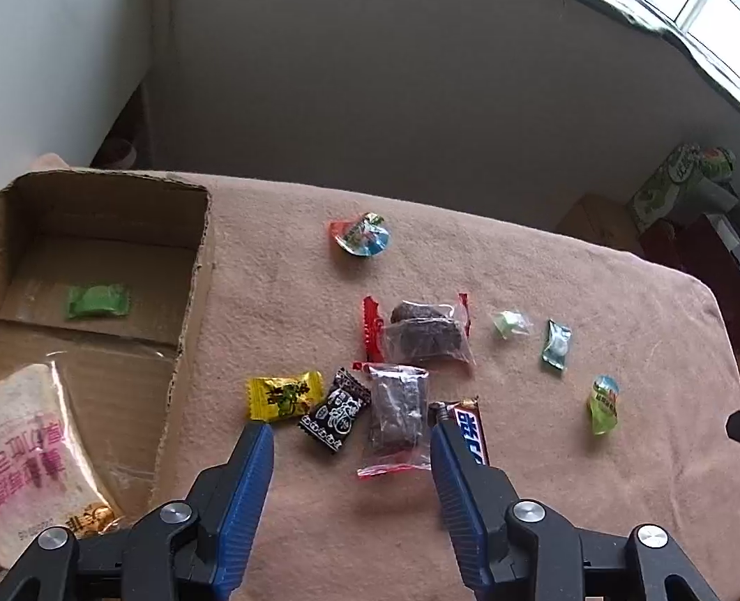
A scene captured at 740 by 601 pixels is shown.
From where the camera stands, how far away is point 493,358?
1.024 ft

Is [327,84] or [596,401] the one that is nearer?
[596,401]

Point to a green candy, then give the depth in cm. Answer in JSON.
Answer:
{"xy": [97, 302], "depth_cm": 24.1}

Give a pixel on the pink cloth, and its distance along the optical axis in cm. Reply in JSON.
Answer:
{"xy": [360, 588], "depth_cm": 20.5}

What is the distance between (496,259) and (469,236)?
1.25 inches

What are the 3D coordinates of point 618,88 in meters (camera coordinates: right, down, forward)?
(0.489, -0.420, 0.667)

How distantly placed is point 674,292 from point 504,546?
0.505 metres

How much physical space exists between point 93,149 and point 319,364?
0.470 meters

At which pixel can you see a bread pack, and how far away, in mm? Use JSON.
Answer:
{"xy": [19, 450], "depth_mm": 157}

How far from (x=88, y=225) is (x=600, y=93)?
856 mm

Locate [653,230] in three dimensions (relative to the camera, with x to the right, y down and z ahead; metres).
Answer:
(0.674, -0.173, 0.849)

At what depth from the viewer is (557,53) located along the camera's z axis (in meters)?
0.619

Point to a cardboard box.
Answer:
[189,302]

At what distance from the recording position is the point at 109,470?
0.198 metres

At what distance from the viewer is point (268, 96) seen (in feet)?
2.301

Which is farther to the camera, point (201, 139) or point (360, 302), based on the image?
point (201, 139)

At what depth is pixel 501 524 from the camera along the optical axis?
71 mm

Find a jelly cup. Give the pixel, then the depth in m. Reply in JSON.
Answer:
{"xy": [360, 236], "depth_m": 0.314}

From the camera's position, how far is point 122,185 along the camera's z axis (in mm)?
240

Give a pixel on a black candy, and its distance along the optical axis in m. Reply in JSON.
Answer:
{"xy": [337, 420], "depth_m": 0.247}

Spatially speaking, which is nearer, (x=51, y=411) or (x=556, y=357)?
(x=51, y=411)

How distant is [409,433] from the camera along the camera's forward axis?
23.4 centimetres

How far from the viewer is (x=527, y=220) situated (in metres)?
1.028
